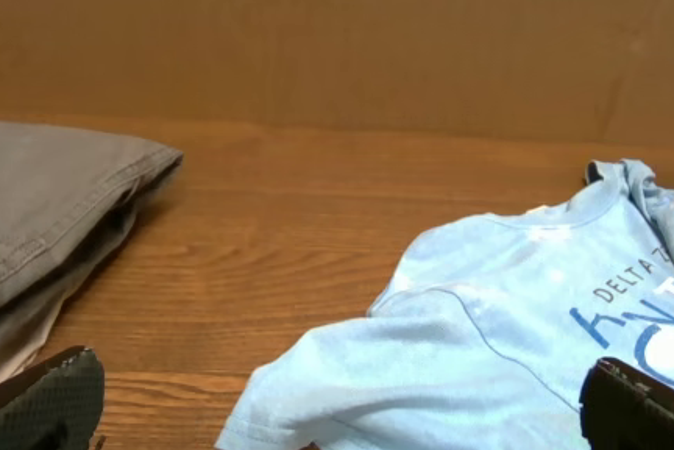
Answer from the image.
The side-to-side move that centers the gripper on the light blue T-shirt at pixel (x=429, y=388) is 0.047m right.
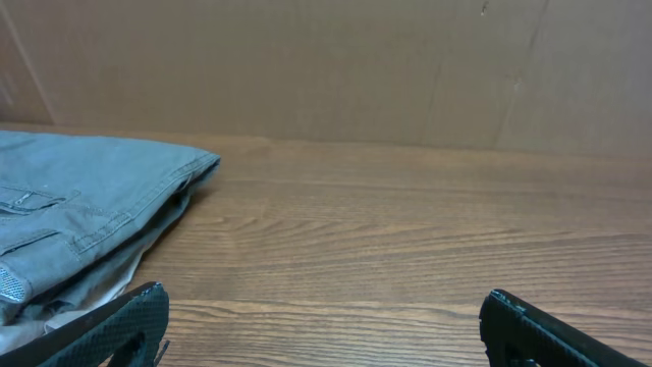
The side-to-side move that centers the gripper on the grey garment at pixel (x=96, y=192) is 0.211m left.
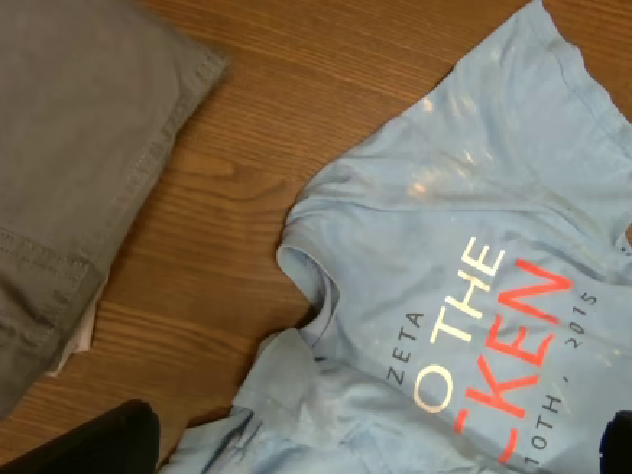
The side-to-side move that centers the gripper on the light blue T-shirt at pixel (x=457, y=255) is 0.060m right.
